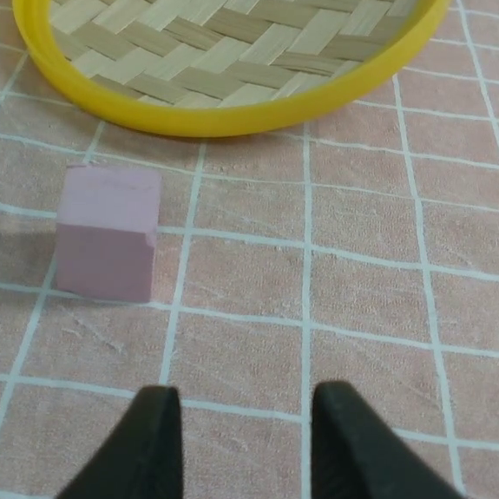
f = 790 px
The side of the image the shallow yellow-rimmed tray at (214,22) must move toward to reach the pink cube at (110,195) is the left.
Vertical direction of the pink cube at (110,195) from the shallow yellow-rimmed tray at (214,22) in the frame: down
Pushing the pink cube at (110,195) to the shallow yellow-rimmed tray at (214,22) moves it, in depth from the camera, farther
